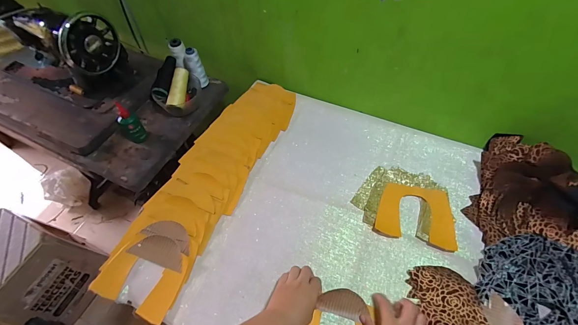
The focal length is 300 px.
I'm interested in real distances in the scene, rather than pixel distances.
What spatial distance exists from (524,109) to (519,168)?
0.384 ft

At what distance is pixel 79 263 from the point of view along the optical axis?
111.7 centimetres

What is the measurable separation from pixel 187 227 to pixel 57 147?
1.405ft

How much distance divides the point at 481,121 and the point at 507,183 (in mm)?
142

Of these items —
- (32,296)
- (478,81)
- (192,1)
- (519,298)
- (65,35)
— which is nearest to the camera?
(519,298)

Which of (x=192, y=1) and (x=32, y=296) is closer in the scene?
(x=192, y=1)

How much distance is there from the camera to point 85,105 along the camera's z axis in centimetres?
79.8

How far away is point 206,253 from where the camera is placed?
58.3 centimetres

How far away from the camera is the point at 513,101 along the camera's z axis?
0.582 metres

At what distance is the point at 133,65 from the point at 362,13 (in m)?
0.700

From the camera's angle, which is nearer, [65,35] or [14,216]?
[65,35]

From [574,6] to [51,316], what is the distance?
5.379ft

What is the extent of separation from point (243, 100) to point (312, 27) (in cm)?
24.9

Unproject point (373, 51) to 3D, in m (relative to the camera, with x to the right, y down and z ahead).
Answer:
(0.180, -0.236, 0.633)

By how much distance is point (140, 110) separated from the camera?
0.794 m

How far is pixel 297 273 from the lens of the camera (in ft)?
1.657

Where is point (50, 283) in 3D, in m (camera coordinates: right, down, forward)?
(-0.834, 0.422, 1.039)

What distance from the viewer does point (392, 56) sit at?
0.620 meters

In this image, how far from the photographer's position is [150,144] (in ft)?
2.494

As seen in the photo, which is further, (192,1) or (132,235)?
(192,1)

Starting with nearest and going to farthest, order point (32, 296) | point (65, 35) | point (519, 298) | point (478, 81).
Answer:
point (519, 298) → point (478, 81) → point (65, 35) → point (32, 296)

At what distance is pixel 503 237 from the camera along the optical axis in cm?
55.5

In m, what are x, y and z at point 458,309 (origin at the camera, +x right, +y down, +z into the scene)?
(0.283, 0.245, 0.496)
